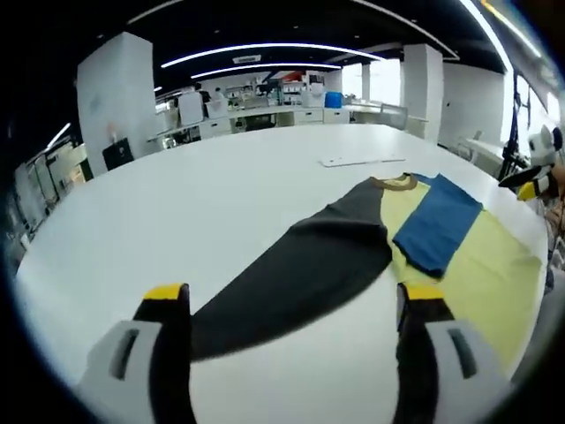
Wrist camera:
<question>is the dark grey sleeve at x=300, y=265 further away than 500 millimetres from cam</question>
<answer>no</answer>
<question>Find the depth of the blue sleeve at x=439, y=223. Say it as you would aloud.</question>
<answer>two hundred thirty-nine millimetres</answer>
<question>How far apart are the blue sleeve at x=439, y=223 and the thin flat white strip at x=362, y=162 in real space, point to point? Say it as you would aloud.</question>
<answer>two hundred eighty-seven millimetres</answer>
<question>what depth is the thin flat white strip at x=362, y=162 at
Say it as you would aloud.</question>
<answer>four hundred seventy-seven millimetres</answer>
<question>Is the gap between the camera and point x=380, y=96 smaller than 2000 millimetres?</question>
<answer>no</answer>
<question>Find the real distance, not the image one, between the collar at x=395, y=183 and point x=248, y=183. Say it as you would aloud.</question>
<answer>three hundred nineteen millimetres</answer>
<question>Where along the depth axis is the white table at x=177, y=203, counting from the camera? Say it as you would aloud.</question>
<answer>three hundred forty-eight millimetres</answer>
<question>State how much farther from the camera point x=277, y=72 is than the collar at x=395, y=183. Say it as you would aloud.</question>
<answer>five thousand forty-nine millimetres</answer>
